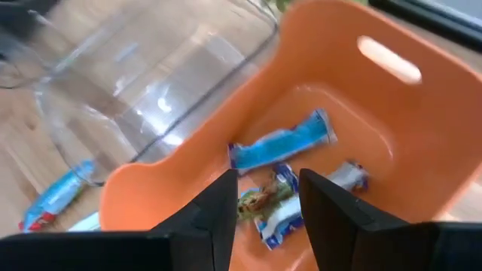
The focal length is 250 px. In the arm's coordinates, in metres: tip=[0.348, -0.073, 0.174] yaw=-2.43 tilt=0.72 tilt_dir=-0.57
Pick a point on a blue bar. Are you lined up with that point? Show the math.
Blue bar: at (282, 143)
Going straight down, the gripper lands at: (290, 201)
Offset right in the picture ≈ -0.005 m
Offset up in the picture ≈ 0.065 m
Picture right, in the arm's axes = (cos(yaw), sin(yaw)) = (cos(-2.43), sin(-2.43)) = (-0.757, -0.653)
Picture up, in the arm's axes = (-sin(yaw), cos(yaw)) = (0.653, -0.757)
Move = offset right · picture right + offset up · picture up = -0.005 · (-0.757, -0.653) + 0.065 · (0.653, -0.757) = (0.046, -0.046) m
Target = tip + move = (0.348, -0.073) + (0.046, -0.046) = (0.394, -0.119) m
Distance to move = √(0.046² + (-0.046)²) = 0.065 m
Lined up (within 0.02 m)? 0.065 ≥ 0.02, so no
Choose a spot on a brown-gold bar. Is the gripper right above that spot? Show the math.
Brown-gold bar: at (265, 202)
Going straight down, the gripper lands at: (290, 201)
Offset right in the picture ≈ -0.027 m
Offset up in the picture ≈ -0.001 m
Picture right, in the arm's axes = (cos(yaw), sin(yaw)) = (cos(-2.43), sin(-2.43)) = (-0.757, -0.653)
Picture up, in the arm's axes = (-sin(yaw), cos(yaw)) = (0.653, -0.757)
Move = offset right · picture right + offset up · picture up = -0.027 · (-0.757, -0.653) + (-0.001) · (0.653, -0.757) = (0.020, 0.018) m
Target = tip + move = (0.348, -0.073) + (0.020, 0.018) = (0.368, -0.055) m
Distance to move = √(0.020² + 0.018²) = 0.027 m
Lined up (within 0.02 m)? 0.027 ≥ 0.02, so no
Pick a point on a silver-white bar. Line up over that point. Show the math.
Silver-white bar: at (347, 177)
Going straight down, the gripper lands at: (290, 201)
Offset right in the picture ≈ 0.063 m
Offset up in the picture ≈ 0.025 m
Picture right, in the arm's axes = (cos(yaw), sin(yaw)) = (cos(-2.43), sin(-2.43)) = (-0.757, -0.653)
Picture up, in the arm's axes = (-sin(yaw), cos(yaw)) = (0.653, -0.757)
Move = offset right · picture right + offset up · picture up = 0.063 · (-0.757, -0.653) + 0.025 · (0.653, -0.757) = (-0.031, -0.060) m
Target = tip + move = (0.348, -0.073) + (-0.031, -0.060) = (0.317, -0.133) m
Distance to move = √((-0.031)² + (-0.060)²) = 0.068 m
Lined up to begin with (within 0.02 m)? 0.068 ≥ 0.02, so no
